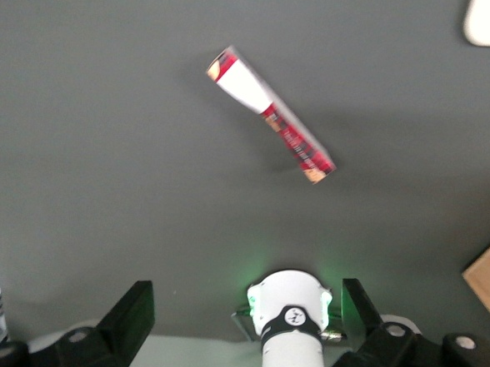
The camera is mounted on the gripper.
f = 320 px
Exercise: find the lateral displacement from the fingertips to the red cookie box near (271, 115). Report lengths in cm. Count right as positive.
+1.7

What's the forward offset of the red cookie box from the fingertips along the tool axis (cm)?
34.2

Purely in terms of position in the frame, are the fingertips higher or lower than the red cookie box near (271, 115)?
lower

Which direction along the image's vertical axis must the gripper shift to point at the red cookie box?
up

